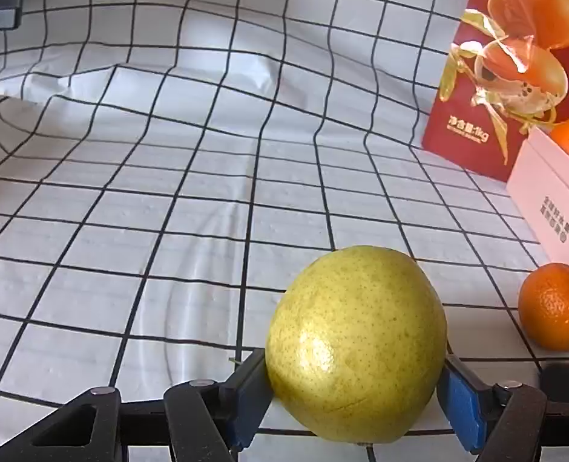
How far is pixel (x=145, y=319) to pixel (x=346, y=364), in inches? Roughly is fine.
Around 4 in.
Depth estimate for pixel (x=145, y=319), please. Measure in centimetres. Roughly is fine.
It's 19 cm away.
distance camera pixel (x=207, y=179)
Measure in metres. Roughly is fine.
Somewhere near 0.30 m.
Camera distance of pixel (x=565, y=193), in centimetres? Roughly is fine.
About 27 cm from the camera.
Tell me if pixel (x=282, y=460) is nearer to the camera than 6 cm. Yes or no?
no
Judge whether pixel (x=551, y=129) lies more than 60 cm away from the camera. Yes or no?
no
